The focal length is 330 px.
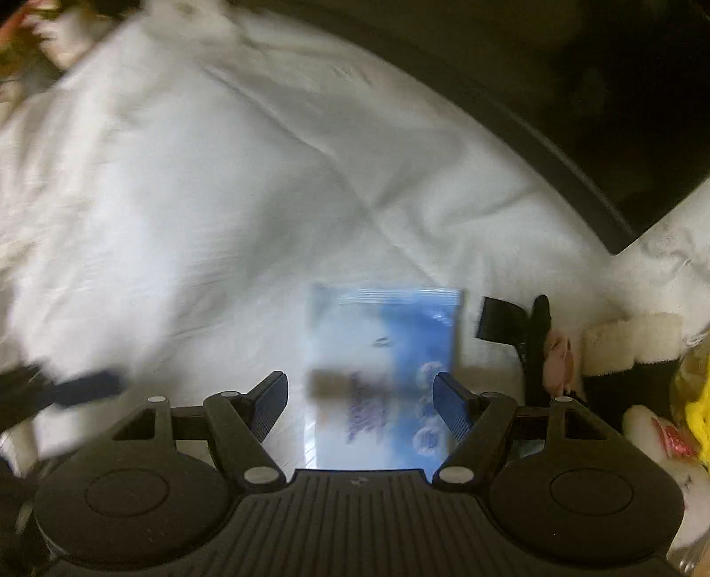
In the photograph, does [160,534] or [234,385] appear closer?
[160,534]

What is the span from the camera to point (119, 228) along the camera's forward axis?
220mm

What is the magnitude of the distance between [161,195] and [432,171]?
7.94 inches

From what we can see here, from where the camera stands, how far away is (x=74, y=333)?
21.2 centimetres

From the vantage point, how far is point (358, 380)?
199 mm

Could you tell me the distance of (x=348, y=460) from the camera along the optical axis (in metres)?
0.187

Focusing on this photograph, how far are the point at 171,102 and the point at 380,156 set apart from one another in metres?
0.195

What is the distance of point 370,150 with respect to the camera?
0.687ft

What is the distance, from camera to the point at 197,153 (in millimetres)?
214

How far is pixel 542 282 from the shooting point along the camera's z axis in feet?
0.639

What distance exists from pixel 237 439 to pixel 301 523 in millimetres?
30

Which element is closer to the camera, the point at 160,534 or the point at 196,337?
the point at 160,534

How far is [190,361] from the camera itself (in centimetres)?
20.4

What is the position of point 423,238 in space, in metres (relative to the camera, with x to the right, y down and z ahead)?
(0.044, -0.043, 0.215)

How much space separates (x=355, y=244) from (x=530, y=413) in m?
0.162

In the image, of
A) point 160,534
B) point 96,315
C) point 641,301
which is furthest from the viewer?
point 96,315

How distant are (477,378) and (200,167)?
0.242m

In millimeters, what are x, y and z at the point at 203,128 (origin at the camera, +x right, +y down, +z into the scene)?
(-119, -135, 214)

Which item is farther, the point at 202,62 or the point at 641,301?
the point at 202,62

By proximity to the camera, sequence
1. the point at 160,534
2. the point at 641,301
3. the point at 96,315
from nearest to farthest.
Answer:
1. the point at 160,534
2. the point at 641,301
3. the point at 96,315

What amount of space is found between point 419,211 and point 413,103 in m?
0.078

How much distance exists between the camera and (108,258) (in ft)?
0.714

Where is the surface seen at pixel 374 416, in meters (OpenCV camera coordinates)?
(0.011, 0.068, 0.193)
